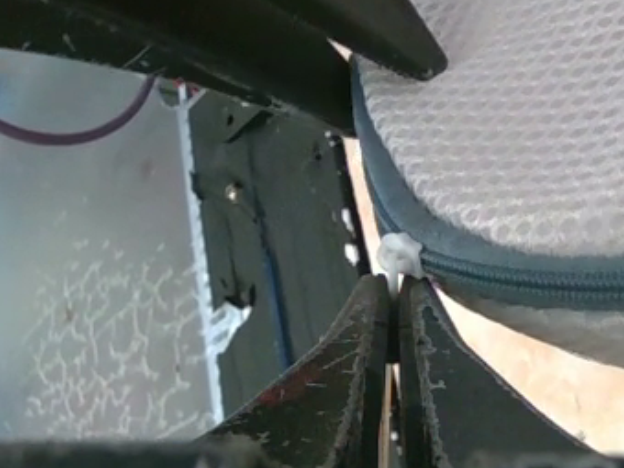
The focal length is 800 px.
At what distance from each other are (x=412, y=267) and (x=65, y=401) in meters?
0.497

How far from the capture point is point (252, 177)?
1.427ft

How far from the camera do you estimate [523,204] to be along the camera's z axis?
0.420 ft

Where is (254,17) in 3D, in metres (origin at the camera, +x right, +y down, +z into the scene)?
(-0.011, -0.041, 0.152)

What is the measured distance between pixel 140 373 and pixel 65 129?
0.249 meters

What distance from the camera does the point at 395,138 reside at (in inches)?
6.01

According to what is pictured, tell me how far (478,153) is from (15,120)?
698mm

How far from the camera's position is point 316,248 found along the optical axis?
386 millimetres

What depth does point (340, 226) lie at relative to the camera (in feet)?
1.229

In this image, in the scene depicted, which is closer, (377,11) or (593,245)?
(593,245)

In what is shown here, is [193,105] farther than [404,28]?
Yes

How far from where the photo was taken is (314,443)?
7.6 cm

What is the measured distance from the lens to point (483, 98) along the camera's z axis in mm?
148

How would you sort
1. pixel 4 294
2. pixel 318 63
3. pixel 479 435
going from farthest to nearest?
1. pixel 4 294
2. pixel 318 63
3. pixel 479 435

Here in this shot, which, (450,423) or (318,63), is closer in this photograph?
(450,423)

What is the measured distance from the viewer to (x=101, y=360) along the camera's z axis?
549mm

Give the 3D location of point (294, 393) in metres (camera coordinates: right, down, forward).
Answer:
(-0.002, 0.018, 0.092)

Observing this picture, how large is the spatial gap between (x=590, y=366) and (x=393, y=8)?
16.1 cm

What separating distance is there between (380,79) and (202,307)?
1.018 ft

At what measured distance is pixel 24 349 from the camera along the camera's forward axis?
0.659 m

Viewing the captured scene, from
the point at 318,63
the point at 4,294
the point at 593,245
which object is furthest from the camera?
the point at 4,294

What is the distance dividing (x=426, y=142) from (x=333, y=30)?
27mm

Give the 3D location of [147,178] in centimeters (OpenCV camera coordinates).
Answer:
(-10.4, -3.7, 53.1)
